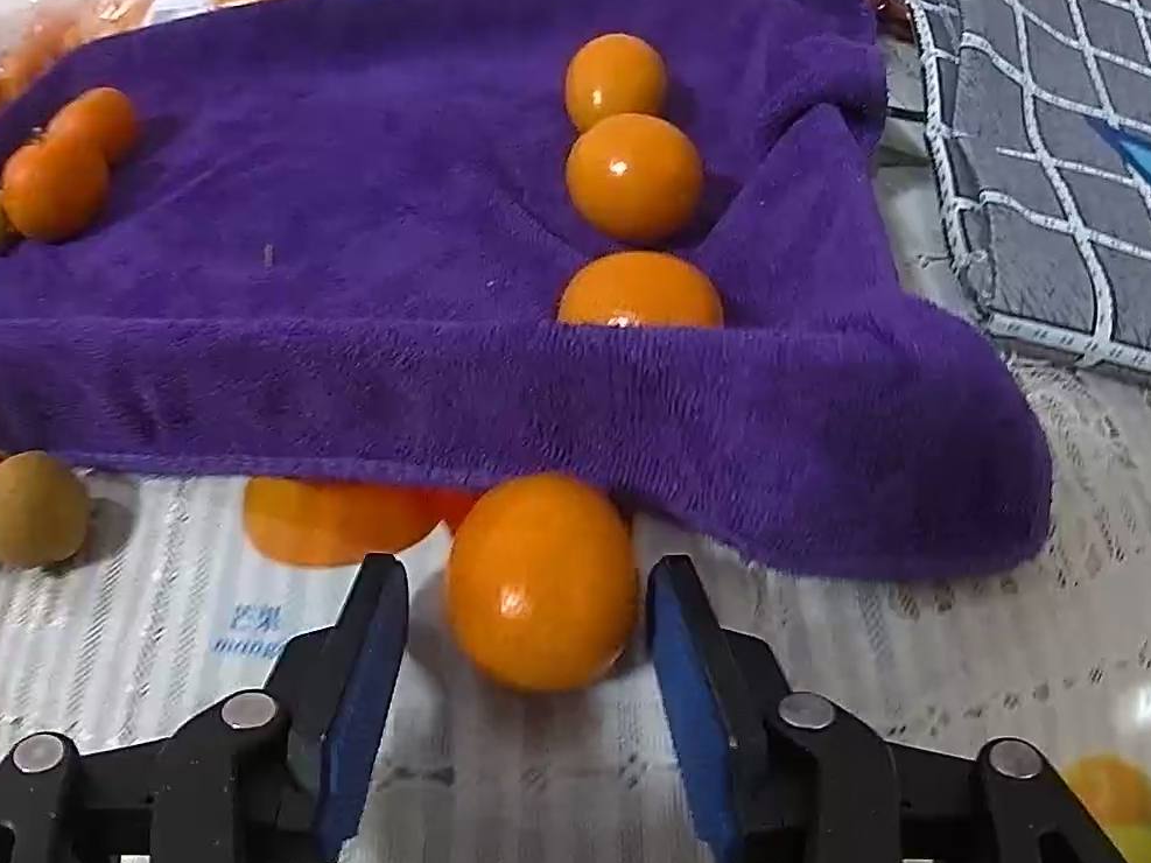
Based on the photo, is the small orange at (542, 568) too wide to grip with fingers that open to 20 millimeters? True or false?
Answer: true
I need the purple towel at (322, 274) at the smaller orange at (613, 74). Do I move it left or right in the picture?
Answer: right
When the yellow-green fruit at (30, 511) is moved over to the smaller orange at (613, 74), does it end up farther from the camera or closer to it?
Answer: farther
